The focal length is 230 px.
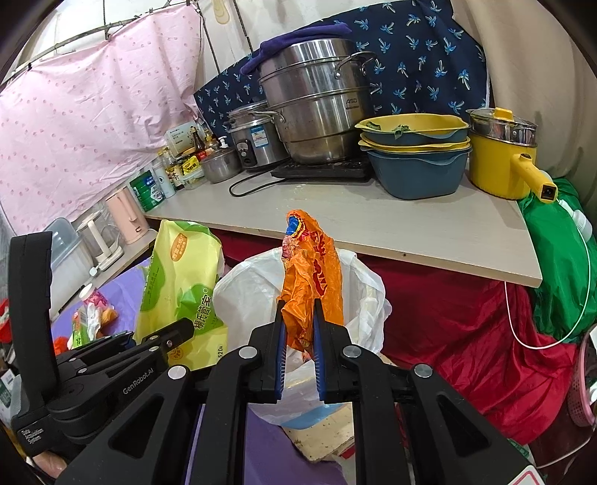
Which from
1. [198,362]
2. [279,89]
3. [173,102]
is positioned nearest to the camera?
[198,362]

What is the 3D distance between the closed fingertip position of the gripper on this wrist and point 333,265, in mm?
38

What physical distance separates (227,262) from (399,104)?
811 millimetres

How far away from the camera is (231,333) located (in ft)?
1.160

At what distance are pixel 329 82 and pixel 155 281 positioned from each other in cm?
49.8

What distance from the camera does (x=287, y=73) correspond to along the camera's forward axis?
409mm

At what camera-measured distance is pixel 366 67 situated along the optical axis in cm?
60.1

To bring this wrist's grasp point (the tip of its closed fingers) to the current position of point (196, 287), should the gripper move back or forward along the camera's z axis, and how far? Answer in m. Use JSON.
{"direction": "forward", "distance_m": 0.047}

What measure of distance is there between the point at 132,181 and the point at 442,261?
4.014ft

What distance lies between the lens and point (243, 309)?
390mm

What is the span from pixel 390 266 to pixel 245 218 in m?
0.331

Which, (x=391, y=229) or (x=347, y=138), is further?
(x=347, y=138)

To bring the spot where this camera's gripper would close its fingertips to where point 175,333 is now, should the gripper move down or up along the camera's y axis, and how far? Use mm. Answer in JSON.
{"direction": "down", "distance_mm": 26}

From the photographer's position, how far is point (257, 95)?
2.886 feet

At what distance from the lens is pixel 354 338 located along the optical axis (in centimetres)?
22.1

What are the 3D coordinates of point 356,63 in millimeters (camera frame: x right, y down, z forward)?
(129, -429, 391)

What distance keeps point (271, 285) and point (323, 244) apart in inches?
11.25

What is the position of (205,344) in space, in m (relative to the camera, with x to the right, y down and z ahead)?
(-0.087, 0.086, 0.187)

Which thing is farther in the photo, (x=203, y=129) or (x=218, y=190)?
(x=203, y=129)

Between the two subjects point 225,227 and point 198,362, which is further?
point 225,227

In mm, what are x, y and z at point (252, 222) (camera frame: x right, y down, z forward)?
(-101, -59, 480)

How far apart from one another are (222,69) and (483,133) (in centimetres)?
130.9

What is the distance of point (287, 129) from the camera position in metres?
0.510

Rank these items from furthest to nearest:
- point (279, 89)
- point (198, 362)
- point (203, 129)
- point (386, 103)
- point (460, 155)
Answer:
point (203, 129)
point (386, 103)
point (279, 89)
point (460, 155)
point (198, 362)

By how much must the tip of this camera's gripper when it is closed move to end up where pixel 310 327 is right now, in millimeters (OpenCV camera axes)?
(4, 0, -23)

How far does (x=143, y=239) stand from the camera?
2.737 ft

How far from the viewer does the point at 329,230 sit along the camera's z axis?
380mm
